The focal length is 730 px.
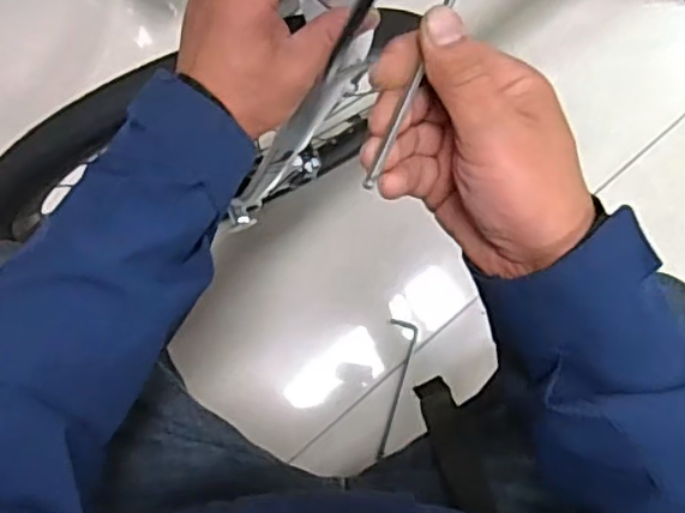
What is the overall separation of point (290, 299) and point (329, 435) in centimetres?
17.6

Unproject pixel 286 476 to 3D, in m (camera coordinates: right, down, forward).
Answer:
(-0.045, 0.176, 0.587)

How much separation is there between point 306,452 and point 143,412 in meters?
0.37

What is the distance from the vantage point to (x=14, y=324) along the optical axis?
0.37 meters

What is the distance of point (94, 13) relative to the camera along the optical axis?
0.95 m

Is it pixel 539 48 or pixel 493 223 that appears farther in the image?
pixel 539 48

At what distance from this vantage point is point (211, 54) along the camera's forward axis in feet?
1.39

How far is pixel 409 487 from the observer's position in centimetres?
56.9

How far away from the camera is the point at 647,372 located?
345mm

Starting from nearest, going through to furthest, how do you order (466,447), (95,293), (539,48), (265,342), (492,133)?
(492,133), (95,293), (466,447), (265,342), (539,48)

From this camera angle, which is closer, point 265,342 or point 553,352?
point 553,352

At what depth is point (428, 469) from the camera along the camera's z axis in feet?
1.87

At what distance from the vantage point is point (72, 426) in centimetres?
36.7

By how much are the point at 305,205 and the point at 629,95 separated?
18.20 inches

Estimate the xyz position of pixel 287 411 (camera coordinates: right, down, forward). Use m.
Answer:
(-0.068, 0.190, 0.898)

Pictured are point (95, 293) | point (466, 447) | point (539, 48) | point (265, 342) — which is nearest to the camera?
point (95, 293)

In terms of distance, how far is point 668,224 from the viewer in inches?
37.40

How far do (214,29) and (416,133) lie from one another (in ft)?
0.47

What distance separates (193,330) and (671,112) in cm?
68.4

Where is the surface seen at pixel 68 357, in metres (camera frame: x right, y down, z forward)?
(-0.139, 0.051, 0.372)

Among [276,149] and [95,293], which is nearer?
[95,293]

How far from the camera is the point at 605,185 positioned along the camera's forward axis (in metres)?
0.96

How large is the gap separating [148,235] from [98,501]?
22.6 cm
